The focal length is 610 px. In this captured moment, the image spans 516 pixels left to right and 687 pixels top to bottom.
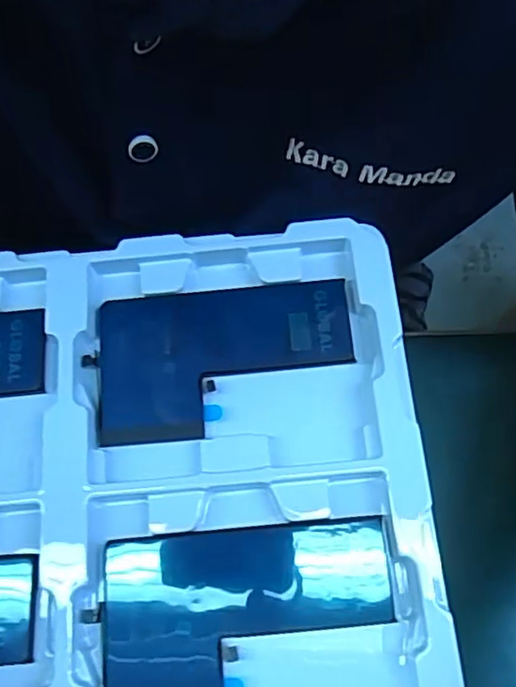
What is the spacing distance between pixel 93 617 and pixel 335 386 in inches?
5.19

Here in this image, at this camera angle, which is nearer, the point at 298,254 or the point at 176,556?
the point at 176,556

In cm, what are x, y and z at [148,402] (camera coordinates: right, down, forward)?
(-4.6, 2.5, 25.6)

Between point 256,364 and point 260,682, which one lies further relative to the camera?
point 256,364

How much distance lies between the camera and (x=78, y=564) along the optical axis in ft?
0.747

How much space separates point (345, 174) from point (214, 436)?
0.122m

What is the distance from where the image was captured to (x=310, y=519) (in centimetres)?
23.6

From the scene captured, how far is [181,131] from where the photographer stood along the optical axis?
23.6cm

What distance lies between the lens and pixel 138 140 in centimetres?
23.5

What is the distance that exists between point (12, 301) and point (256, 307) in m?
0.111

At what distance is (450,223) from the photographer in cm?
28.6

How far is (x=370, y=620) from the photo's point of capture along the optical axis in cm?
22.4

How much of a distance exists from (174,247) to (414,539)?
0.518ft

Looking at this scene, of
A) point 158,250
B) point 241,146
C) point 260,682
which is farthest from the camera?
point 158,250

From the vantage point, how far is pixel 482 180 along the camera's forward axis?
25.6 centimetres

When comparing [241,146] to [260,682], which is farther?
[241,146]

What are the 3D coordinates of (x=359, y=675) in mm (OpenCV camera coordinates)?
(38, 124, 223)

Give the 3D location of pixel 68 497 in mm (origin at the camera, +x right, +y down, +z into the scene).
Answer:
(-74, 60, 235)

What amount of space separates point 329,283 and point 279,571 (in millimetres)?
123

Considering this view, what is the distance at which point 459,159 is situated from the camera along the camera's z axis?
248 mm

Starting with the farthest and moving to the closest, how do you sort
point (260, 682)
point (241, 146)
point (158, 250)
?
1. point (158, 250)
2. point (241, 146)
3. point (260, 682)

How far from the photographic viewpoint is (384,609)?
0.225m
